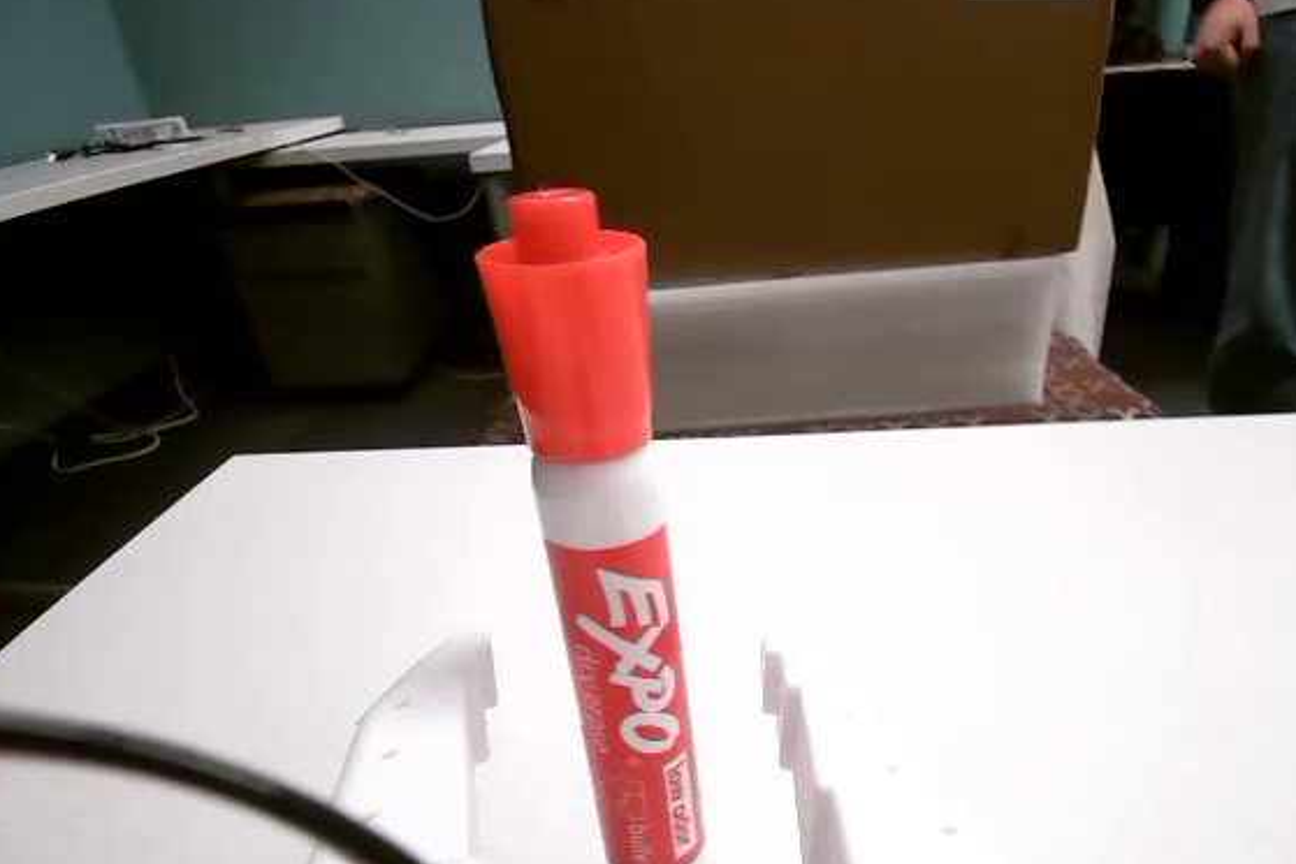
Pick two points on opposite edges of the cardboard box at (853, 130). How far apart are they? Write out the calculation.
Real size ~ 38.9 cm
Endpoints: (511, 130), (1093, 130)
Size in the image = 1093 - 511 = 582 px
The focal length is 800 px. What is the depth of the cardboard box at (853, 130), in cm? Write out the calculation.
Distance from the camera = focal length * real size / size in the image = 800 * 38.9 / 582 = 53.5 cm
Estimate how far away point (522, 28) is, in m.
0.510
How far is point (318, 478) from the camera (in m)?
0.287
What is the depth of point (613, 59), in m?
0.518
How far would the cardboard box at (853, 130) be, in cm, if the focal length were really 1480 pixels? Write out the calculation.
Distance from the camera = focal length * real size / size in the image = 1480 * 38.9 / 582 = 98.9 cm
